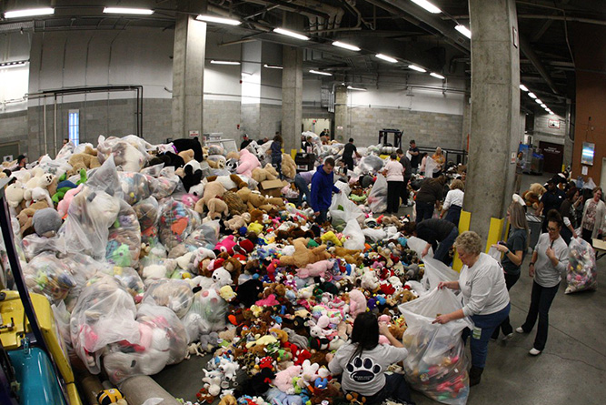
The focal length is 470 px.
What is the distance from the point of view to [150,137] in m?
17.0

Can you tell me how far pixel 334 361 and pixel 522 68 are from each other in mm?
19697

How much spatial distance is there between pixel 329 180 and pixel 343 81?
18.7 meters

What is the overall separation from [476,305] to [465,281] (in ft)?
0.77

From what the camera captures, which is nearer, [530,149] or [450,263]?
[450,263]

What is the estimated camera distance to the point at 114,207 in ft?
18.7

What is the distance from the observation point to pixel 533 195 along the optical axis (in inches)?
375

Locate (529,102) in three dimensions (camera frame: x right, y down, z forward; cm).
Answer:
(1423, -629, 2948)

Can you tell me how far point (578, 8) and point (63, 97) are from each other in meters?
14.4

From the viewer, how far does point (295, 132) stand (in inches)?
782

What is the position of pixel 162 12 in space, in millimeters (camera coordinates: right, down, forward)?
(-3881, -5232, 12933)

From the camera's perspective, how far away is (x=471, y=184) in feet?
22.4

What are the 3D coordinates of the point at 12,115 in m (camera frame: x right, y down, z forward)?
(-8.67, -2.60, 13.98)

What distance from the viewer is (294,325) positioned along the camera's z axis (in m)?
5.00

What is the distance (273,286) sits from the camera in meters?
5.48

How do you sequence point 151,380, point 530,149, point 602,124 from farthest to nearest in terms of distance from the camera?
point 530,149, point 602,124, point 151,380

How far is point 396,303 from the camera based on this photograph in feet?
19.0

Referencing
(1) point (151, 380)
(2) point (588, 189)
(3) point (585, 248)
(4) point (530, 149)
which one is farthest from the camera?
(4) point (530, 149)

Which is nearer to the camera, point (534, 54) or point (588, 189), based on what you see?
point (588, 189)

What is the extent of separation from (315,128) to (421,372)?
79.8ft

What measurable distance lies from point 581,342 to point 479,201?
223cm

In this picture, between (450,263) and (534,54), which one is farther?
(534,54)

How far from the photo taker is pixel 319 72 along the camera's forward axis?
23601mm
